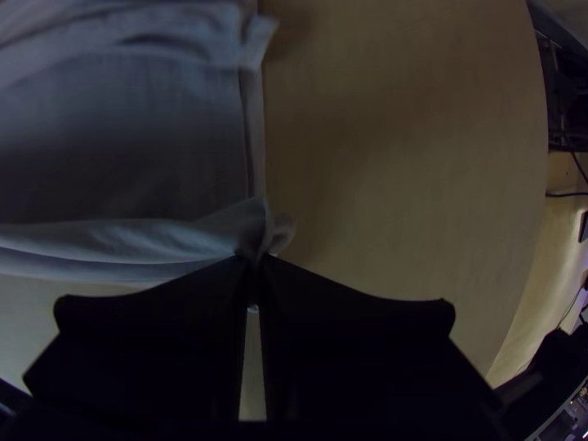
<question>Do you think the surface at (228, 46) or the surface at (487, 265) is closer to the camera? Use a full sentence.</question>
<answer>Checking the surface at (228, 46) against the surface at (487, 265), the one with less depth is the surface at (228, 46).</answer>
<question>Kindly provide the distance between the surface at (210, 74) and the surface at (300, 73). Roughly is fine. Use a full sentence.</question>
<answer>The direct distance between the surface at (210, 74) and the surface at (300, 73) works out to 5 cm.</answer>
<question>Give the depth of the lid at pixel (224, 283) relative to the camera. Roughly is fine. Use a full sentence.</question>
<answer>I can't see the lid here.</answer>
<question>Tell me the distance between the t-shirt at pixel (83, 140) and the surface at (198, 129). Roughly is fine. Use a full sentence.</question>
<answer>The estimated distance from the surface at (198, 129) to the t-shirt at pixel (83, 140) is 8 cm.</answer>
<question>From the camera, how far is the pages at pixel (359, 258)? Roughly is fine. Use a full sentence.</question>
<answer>No pages in view, so I can't say.</answer>
